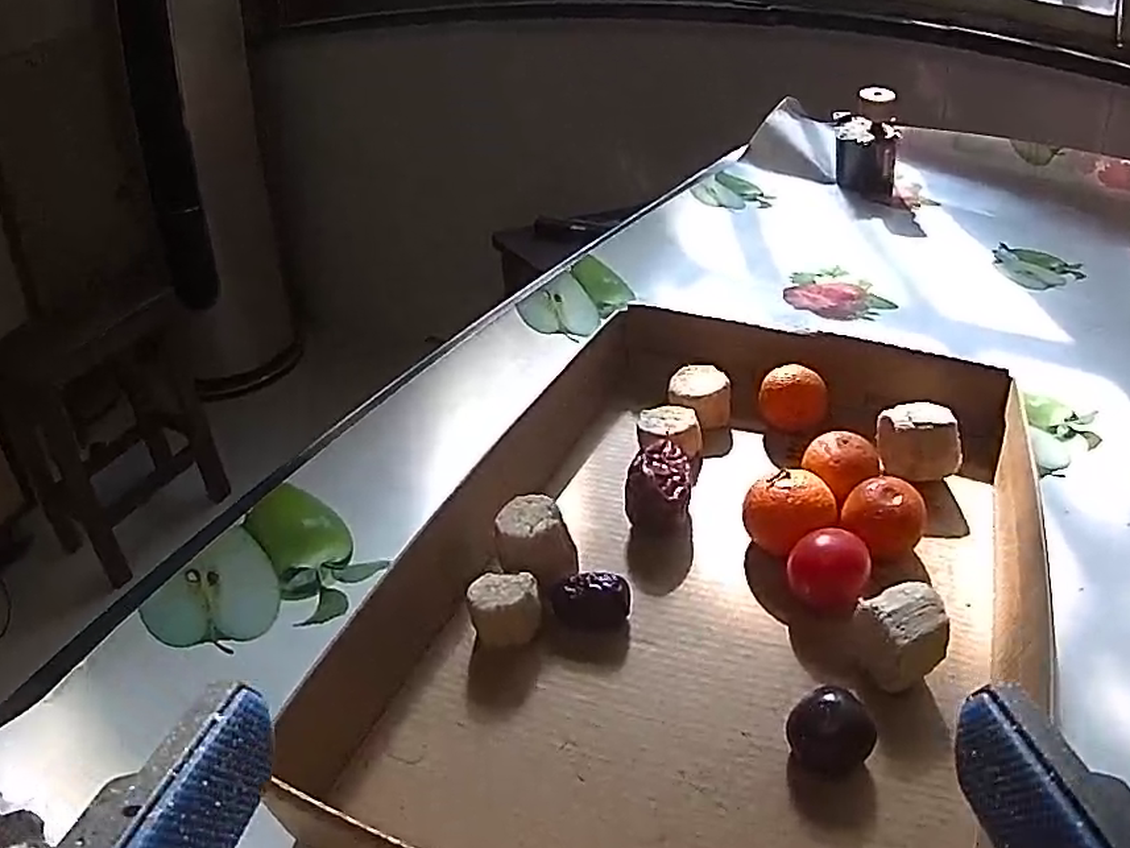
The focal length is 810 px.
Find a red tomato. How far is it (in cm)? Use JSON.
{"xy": [828, 563], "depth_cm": 27.1}
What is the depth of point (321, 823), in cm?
18.2
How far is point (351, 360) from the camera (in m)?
2.029
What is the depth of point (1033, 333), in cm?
47.2
